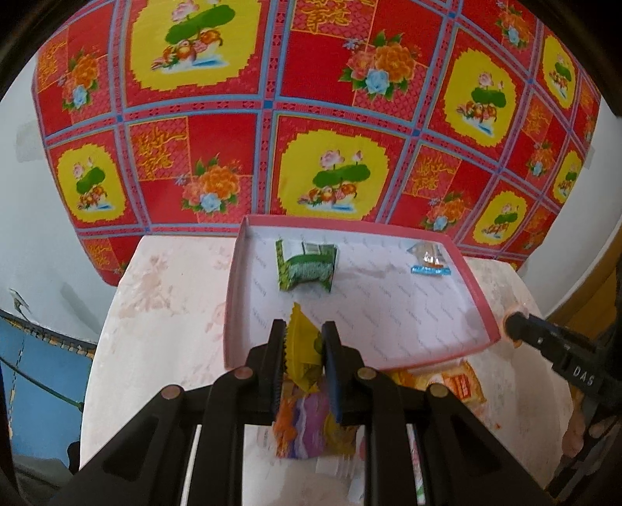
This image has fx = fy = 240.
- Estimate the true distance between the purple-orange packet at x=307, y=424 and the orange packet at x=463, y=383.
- 5.8 inches.
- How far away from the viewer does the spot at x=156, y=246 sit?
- 9.7 inches.
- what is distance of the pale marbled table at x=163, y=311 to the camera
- 7.7 inches.
